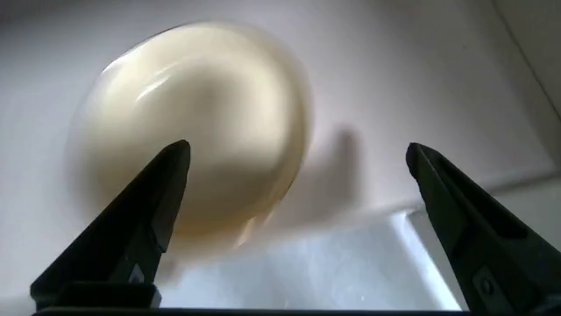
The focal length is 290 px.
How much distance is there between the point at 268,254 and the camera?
0.19 meters

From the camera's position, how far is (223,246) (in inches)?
7.74

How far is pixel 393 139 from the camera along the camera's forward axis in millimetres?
192

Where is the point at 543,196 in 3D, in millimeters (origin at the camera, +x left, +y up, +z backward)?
(-153, -22, -164)

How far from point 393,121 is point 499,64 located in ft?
0.24

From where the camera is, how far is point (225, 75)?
0.747ft

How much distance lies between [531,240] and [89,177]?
0.843 ft

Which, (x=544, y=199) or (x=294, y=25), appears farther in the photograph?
(x=294, y=25)

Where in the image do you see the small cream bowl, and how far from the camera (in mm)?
(202,114), 221 mm

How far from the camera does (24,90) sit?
9.91 inches

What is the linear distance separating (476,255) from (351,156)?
0.12 metres

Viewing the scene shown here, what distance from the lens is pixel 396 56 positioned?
208 mm

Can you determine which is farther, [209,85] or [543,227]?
[209,85]

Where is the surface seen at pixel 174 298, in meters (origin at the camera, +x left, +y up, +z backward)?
(0.071, -0.097, -0.196)

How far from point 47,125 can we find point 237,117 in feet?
0.53

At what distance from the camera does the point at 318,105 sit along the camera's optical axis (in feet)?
0.69

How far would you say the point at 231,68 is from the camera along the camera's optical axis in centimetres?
22.9
